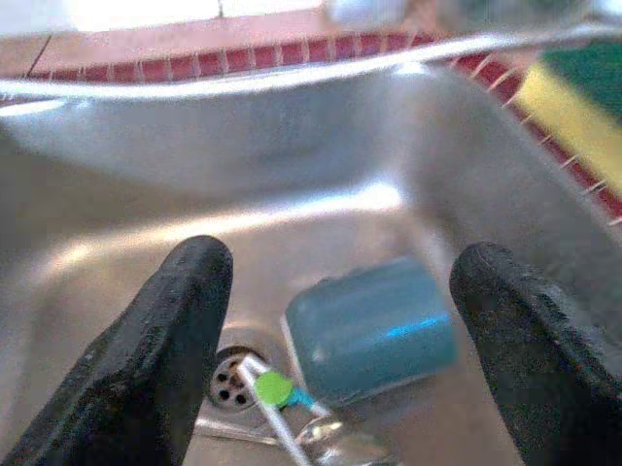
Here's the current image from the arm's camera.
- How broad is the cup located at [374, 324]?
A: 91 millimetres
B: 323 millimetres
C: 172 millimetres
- A
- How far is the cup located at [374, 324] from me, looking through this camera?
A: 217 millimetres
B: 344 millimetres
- A
